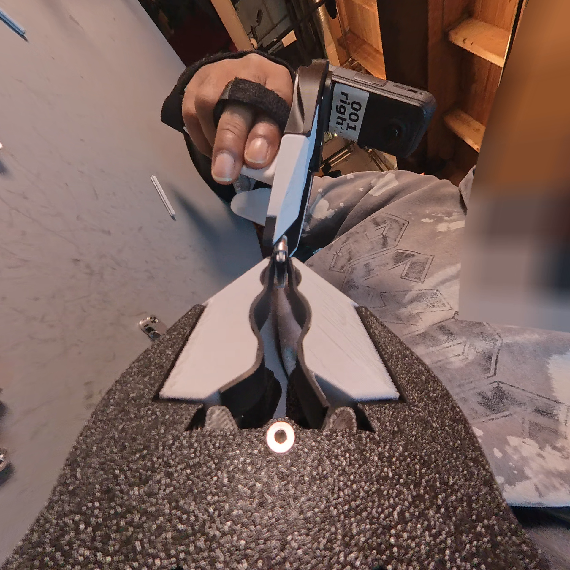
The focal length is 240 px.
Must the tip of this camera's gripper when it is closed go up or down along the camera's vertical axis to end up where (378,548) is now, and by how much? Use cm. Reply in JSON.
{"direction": "down", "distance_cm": 5.7}

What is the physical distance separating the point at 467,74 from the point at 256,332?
522.0cm

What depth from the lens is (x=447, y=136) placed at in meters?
4.200

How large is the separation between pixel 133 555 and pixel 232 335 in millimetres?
52

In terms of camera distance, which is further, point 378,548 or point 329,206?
point 329,206

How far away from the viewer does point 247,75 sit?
0.161 m

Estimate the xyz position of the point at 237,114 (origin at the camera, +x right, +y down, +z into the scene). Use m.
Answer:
(-0.028, -0.099, 0.139)

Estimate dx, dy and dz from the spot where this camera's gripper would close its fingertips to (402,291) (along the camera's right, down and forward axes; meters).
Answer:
(0.143, 0.023, 0.137)

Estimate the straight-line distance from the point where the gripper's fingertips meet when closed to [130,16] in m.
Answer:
0.479

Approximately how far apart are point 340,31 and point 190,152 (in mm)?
6972

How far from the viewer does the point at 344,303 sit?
0.323 feet

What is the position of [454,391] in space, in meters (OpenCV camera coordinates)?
(0.161, 0.100, 0.226)

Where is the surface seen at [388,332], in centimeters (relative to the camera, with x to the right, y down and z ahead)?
(3.7, 1.7, 8.5)

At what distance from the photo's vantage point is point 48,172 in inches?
5.33

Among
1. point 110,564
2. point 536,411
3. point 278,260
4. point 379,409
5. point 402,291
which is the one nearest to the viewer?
point 110,564

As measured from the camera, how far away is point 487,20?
2877mm

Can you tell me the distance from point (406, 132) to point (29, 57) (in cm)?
27.2

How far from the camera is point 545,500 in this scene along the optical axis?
0.176 m

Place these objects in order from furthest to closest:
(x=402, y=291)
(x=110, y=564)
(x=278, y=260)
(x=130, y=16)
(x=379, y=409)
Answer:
(x=130, y=16), (x=402, y=291), (x=278, y=260), (x=379, y=409), (x=110, y=564)

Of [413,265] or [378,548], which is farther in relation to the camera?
[413,265]

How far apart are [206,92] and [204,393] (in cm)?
18.1

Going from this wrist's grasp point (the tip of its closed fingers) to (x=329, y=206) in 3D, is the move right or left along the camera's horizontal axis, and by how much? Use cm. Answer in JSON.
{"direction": "right", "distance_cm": 7.6}

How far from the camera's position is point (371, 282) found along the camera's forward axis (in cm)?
31.1

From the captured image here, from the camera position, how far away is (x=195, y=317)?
0.090m

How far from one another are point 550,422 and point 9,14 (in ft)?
1.640

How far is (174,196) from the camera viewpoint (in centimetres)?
24.0
